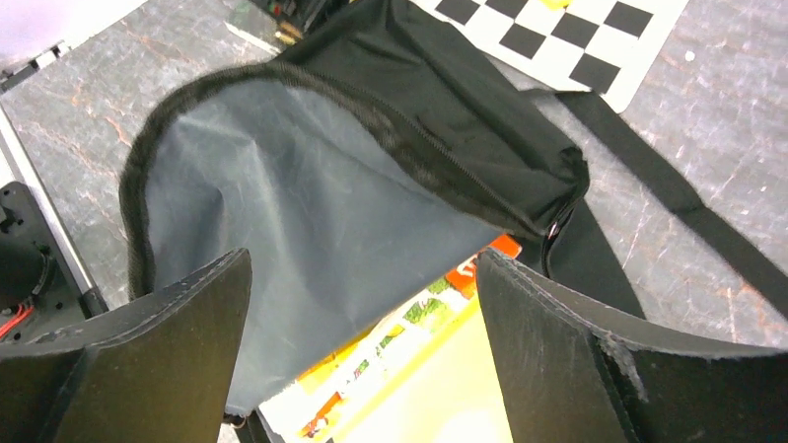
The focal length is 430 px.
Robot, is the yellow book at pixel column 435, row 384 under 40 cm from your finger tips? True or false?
true
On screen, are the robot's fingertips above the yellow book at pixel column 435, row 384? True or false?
true
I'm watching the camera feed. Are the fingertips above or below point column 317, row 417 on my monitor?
above
